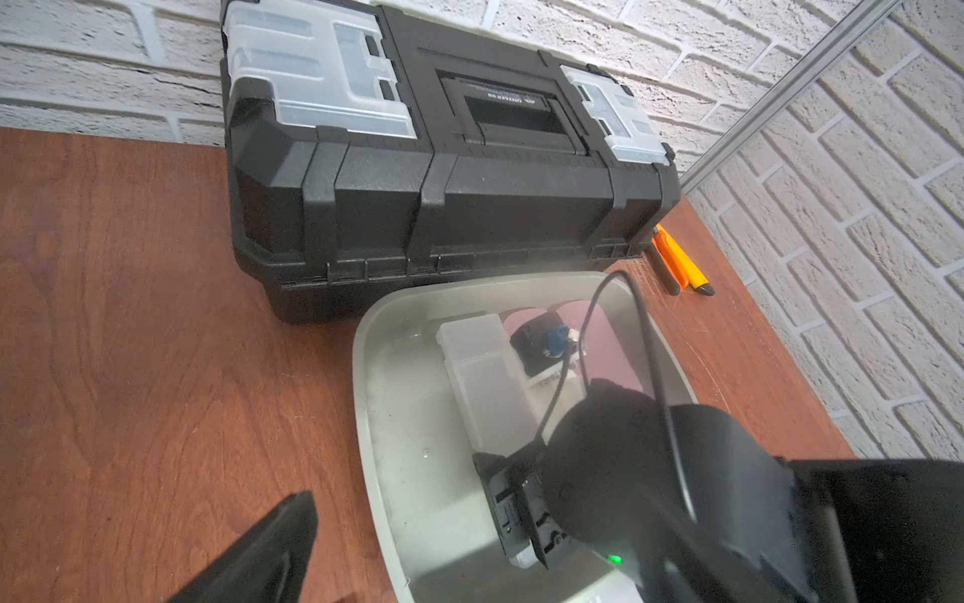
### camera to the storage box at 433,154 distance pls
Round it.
around 0.22 m

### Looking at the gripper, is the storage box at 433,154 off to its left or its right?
left

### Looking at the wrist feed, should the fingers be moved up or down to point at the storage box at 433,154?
up

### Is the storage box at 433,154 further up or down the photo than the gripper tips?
up

